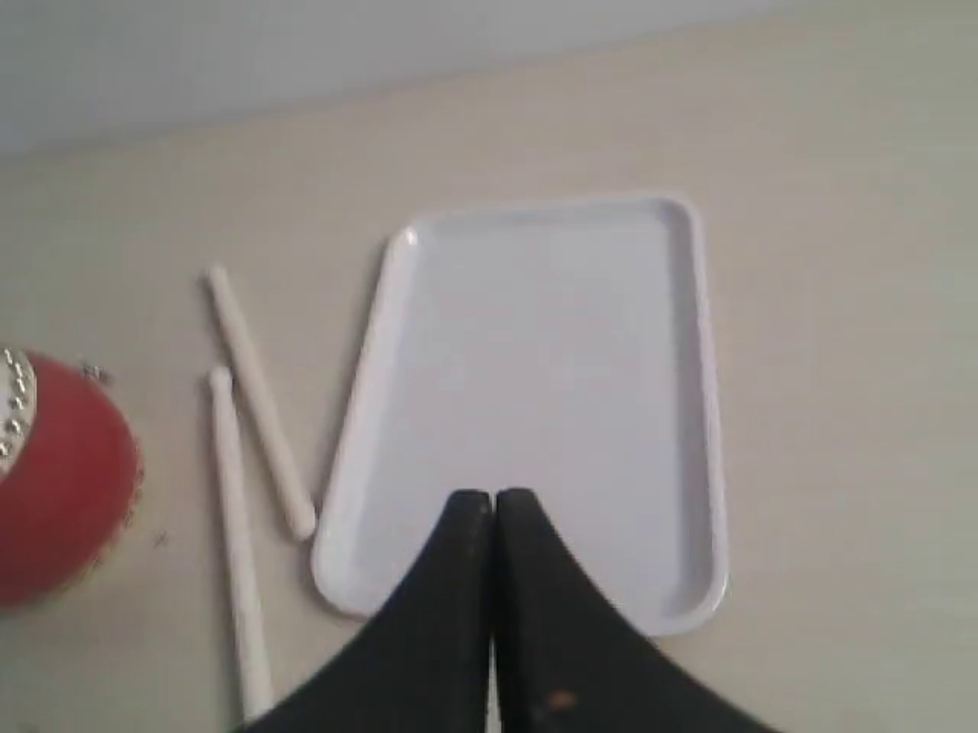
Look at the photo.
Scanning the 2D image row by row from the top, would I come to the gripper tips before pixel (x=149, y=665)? Yep.
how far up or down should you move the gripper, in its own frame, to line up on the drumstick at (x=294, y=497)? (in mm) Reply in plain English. The up/down move of the end effector in its own frame that lines it up with the drumstick at (x=294, y=497) is 156 mm down.
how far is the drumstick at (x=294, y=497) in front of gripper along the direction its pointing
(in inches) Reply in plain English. Measured along the approach axis, the fingertips are short of the drumstick at (x=294, y=497) by 10.3 in.
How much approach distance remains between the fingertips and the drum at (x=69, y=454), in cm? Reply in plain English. In the pointing direction, the distance still to close between the jaws and the drum at (x=69, y=454) is 23.1 cm.
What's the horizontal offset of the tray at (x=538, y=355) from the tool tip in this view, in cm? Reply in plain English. The horizontal offset in the image from the tool tip to the tray at (x=538, y=355) is 3.2 cm to the right.
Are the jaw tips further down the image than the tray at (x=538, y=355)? Yep.
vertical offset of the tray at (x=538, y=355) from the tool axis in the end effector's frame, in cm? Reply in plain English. The gripper's vertical error to the tray at (x=538, y=355), expressed in its own frame, is 8.6 cm down.
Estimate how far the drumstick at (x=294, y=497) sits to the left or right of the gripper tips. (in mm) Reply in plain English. To be in line with the drumstick at (x=294, y=497), the fingertips should slide 105 mm to the left.
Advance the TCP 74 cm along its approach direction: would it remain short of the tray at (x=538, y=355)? Nope.
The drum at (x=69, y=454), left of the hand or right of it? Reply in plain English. The lateral correction needed for the drum at (x=69, y=454) is to the left.
